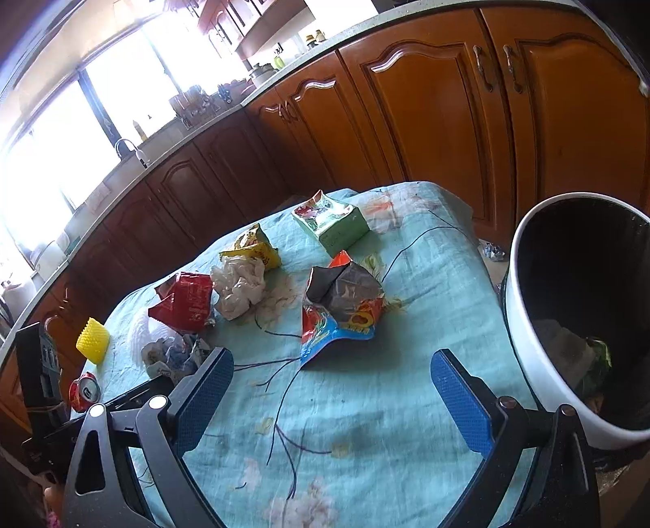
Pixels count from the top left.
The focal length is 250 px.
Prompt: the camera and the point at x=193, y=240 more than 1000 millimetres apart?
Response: Yep.

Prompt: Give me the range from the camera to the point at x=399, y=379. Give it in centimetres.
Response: Around 13.8 centimetres.

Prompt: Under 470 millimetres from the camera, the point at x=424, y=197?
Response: Yep.

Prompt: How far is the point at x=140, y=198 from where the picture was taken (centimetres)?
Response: Around 103.6 centimetres.

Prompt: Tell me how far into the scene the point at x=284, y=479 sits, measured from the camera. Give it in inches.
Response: Around 4.7 inches.

